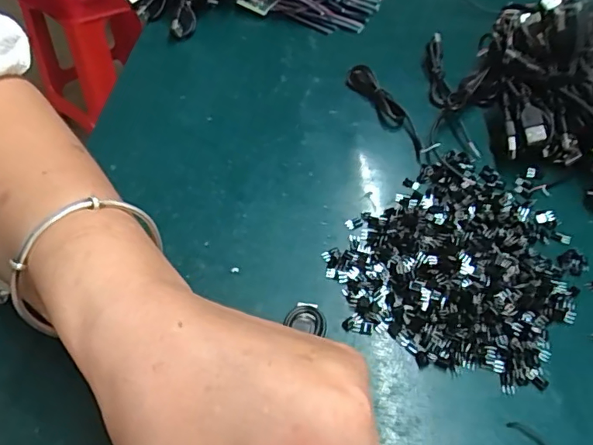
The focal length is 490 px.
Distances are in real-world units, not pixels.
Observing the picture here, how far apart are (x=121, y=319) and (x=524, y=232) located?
0.887 feet

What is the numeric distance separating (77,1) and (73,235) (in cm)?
119.0

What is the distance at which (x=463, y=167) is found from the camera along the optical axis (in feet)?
1.234

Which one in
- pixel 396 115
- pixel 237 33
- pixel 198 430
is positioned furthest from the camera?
pixel 237 33

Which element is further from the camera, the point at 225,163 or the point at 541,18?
the point at 541,18

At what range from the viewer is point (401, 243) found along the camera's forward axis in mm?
315

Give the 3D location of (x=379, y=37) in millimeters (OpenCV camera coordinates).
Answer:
(88, -196, 524)

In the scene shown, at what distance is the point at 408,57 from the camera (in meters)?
0.501

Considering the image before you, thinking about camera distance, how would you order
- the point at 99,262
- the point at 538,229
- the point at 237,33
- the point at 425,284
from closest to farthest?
the point at 99,262 → the point at 425,284 → the point at 538,229 → the point at 237,33

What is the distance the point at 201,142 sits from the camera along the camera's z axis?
1.274 ft

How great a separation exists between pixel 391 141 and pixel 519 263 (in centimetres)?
14.3

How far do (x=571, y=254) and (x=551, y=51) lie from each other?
0.177m

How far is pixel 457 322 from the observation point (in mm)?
280

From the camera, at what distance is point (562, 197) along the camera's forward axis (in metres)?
0.359

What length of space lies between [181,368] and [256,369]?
2.2 cm

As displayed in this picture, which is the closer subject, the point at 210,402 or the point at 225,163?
the point at 210,402

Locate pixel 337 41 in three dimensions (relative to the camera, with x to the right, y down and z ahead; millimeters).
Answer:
(42, -187, 509)

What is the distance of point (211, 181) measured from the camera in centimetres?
35.7

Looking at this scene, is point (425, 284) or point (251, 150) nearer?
point (425, 284)

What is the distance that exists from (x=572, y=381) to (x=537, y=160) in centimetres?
17.8

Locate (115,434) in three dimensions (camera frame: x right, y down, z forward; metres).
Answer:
(-0.055, 0.064, 0.149)

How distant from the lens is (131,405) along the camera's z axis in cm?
14.5

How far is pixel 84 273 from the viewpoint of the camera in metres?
0.173
